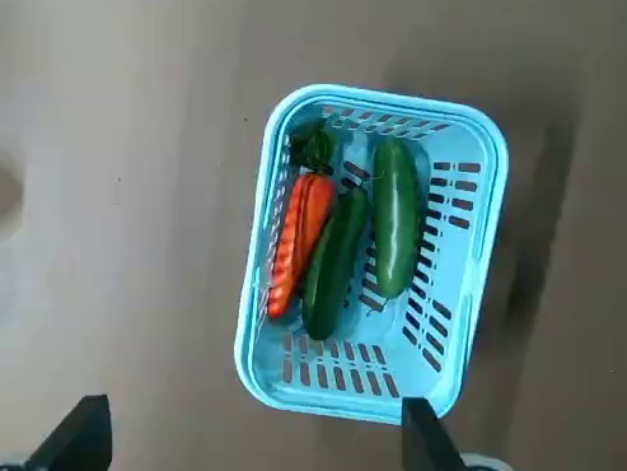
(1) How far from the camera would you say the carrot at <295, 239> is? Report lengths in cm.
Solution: 52.0
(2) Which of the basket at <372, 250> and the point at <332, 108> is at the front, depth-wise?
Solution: point at <332, 108>
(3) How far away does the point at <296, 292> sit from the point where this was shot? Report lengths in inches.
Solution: 21.9
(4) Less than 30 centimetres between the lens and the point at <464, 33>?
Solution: nope
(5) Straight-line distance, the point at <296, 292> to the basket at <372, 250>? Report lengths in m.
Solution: 0.097
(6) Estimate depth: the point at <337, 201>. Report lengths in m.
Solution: 0.537
